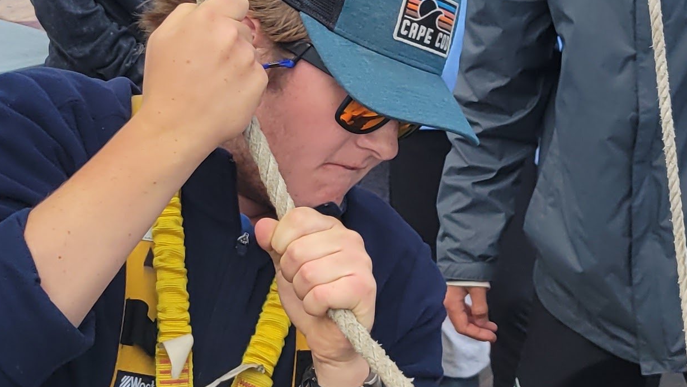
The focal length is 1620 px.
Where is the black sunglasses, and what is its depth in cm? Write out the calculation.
Location: (349, 106)
Edges: (275, 57), (413, 134)
Size in pixels = √((413 - 275)² + (134 - 57)²) = 158 px
Actual size ≈ 12.4 cm
Depth = focal length · actual size / size in pixels = 1620 · 12.4 / 158 = 127.1 cm
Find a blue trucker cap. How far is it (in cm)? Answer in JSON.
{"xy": [365, 3], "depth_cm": 126.1}
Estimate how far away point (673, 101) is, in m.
1.803
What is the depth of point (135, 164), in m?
1.111
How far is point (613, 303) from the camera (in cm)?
186.1
